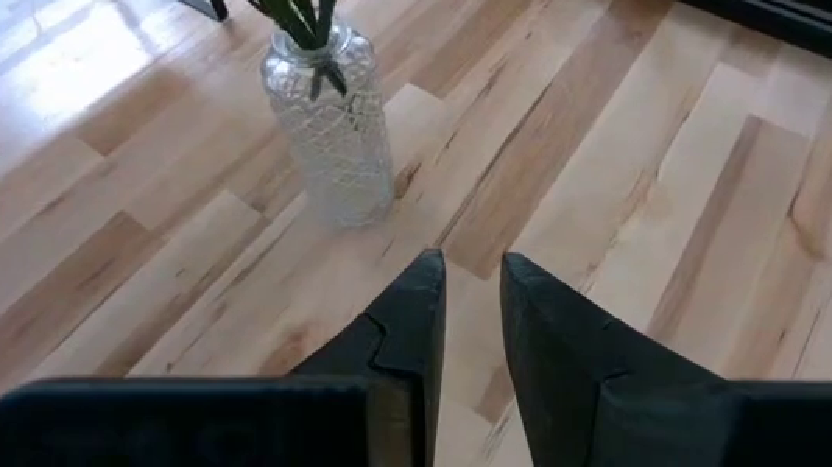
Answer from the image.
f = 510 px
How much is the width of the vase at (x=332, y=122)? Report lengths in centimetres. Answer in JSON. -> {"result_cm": 4.9}
